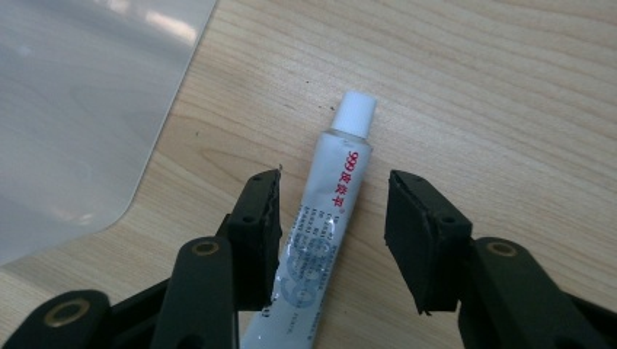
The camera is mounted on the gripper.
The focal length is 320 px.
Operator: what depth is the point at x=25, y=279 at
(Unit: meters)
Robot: 0.158 m
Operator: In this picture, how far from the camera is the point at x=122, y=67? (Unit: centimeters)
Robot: 14.7 cm
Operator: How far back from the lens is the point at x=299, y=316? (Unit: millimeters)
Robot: 127 mm
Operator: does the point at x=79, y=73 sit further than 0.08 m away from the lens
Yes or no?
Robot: yes
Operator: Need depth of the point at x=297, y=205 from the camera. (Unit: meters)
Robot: 0.146 m
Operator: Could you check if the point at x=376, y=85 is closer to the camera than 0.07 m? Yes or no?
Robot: no
